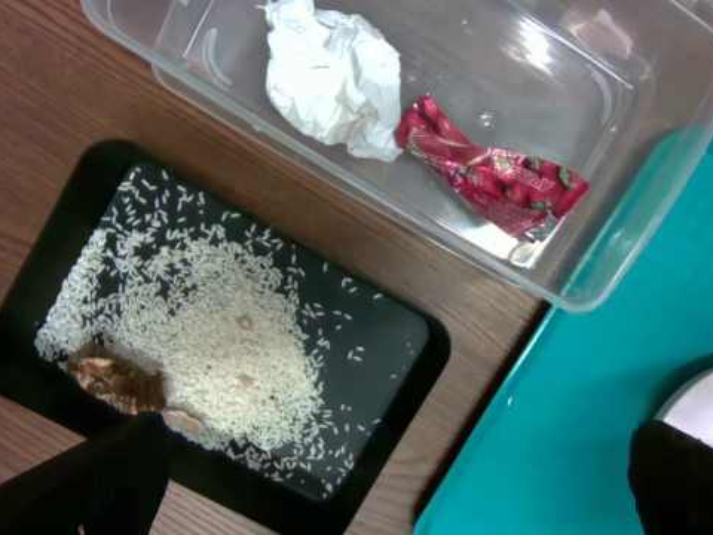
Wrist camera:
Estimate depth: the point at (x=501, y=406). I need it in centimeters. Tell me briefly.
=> Its depth is about 36.1 centimetres.
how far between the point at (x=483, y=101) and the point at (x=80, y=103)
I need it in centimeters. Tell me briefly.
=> About 28.3 centimetres.
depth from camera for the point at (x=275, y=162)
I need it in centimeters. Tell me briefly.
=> About 35.3 centimetres.
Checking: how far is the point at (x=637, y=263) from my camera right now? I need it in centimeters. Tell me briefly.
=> About 34.8 centimetres from the camera.
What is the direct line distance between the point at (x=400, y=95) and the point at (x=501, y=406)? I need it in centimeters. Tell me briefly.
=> Roughly 24.3 centimetres in a straight line.
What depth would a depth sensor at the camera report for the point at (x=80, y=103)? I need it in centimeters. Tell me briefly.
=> The camera is 35.4 centimetres from the point at (x=80, y=103).
